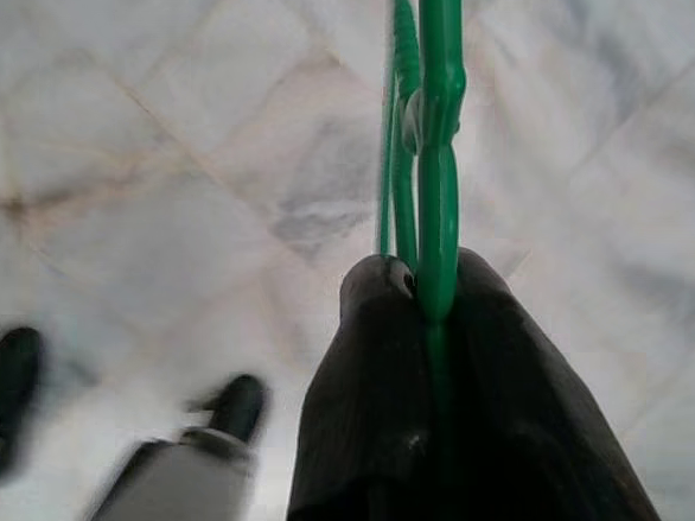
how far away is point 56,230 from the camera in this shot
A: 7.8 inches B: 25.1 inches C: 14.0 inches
B: 25.1 inches
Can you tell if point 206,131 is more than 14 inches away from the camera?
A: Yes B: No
A: Yes
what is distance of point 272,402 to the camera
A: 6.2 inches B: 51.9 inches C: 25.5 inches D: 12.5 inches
C: 25.5 inches
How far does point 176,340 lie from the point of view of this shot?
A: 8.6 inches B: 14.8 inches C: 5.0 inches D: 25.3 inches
D: 25.3 inches
